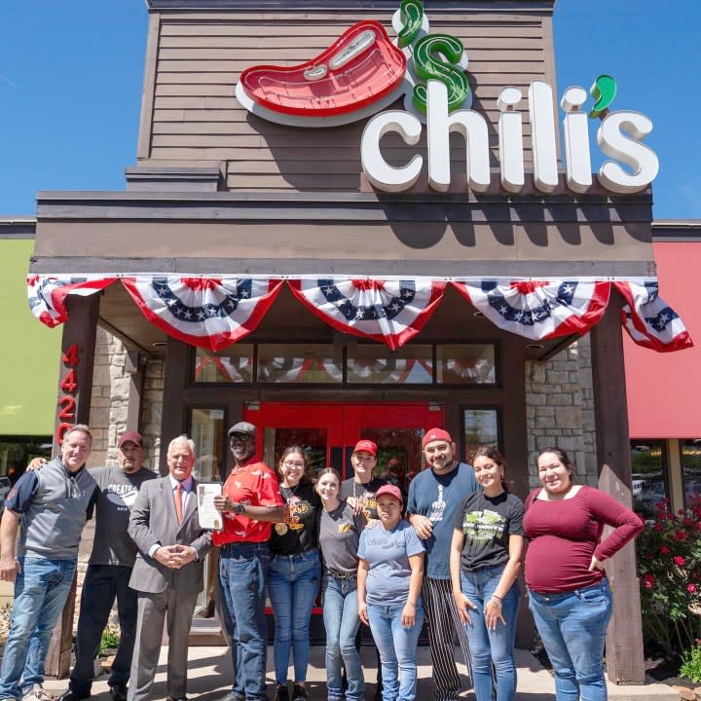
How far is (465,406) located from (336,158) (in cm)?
353

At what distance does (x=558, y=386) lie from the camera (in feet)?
28.2

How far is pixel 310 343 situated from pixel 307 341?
0.04 metres

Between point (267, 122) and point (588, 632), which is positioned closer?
point (588, 632)

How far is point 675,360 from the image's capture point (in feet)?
28.9

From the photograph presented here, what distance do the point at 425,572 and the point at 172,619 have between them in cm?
185

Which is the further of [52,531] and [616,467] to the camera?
[616,467]

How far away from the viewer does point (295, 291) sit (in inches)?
231

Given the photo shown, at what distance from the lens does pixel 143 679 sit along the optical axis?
452cm

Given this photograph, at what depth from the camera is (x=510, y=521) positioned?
14.0 ft

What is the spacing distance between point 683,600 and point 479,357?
3.12m

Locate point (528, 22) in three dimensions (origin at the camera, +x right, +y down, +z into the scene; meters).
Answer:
(2.35, -4.33, 8.73)

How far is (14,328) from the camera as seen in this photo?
8.80m

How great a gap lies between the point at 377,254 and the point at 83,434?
9.51ft

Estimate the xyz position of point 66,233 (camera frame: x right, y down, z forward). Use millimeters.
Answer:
(-2561, -1058, 5961)

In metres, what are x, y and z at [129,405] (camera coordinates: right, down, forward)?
(-2.86, 0.71, 8.55)

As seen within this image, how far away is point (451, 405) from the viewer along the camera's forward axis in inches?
288

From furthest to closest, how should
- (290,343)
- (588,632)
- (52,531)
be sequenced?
(290,343), (52,531), (588,632)

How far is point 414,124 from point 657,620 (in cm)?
508

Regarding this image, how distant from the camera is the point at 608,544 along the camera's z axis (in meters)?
3.91

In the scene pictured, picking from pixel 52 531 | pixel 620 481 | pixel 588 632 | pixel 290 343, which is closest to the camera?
pixel 588 632

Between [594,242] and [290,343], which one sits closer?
[594,242]

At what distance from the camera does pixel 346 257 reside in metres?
5.98
